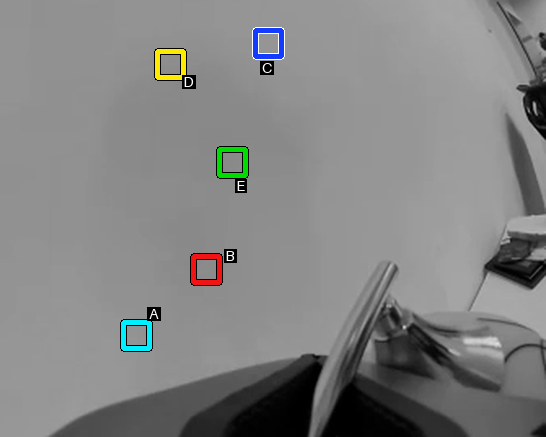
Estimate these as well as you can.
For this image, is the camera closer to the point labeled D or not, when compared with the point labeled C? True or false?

True.

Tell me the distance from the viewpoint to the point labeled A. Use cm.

It's 22.7 centimeters away.

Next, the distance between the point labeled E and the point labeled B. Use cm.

~12.5 centimeters

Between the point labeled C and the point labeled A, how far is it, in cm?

About 40.8 centimeters apart.

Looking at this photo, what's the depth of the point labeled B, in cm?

About 26.2 centimeters.

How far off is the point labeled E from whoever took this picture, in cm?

It's 28.7 centimeters away.

